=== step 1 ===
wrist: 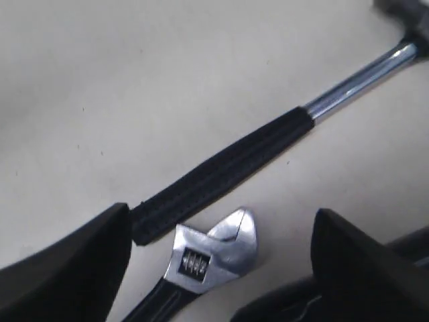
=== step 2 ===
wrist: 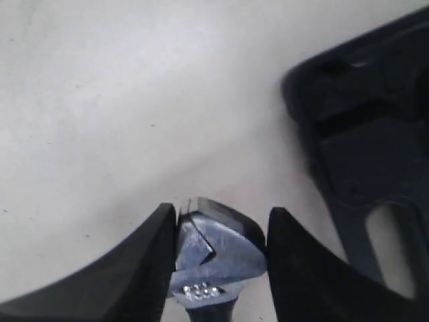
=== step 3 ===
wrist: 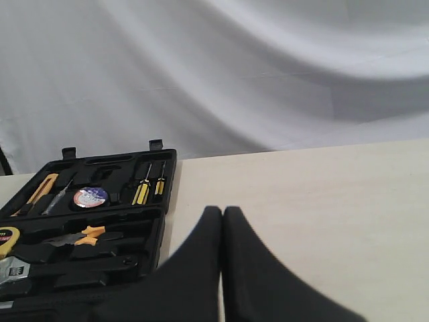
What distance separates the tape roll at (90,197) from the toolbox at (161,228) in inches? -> approx. 6in
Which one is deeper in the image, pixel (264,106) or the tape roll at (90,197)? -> pixel (264,106)
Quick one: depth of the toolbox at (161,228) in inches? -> approx. 18in
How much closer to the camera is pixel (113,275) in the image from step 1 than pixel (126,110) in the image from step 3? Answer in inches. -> 40in
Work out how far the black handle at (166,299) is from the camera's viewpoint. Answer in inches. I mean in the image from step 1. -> approx. 8in
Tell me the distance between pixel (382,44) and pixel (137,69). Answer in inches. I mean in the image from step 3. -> approx. 29in
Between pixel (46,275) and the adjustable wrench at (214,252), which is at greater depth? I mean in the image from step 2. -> pixel (46,275)
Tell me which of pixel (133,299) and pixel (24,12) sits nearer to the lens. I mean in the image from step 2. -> pixel (133,299)
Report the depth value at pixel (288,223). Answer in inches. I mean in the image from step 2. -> approx. 4in
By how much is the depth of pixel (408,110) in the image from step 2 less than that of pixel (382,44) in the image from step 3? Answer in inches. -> 30in
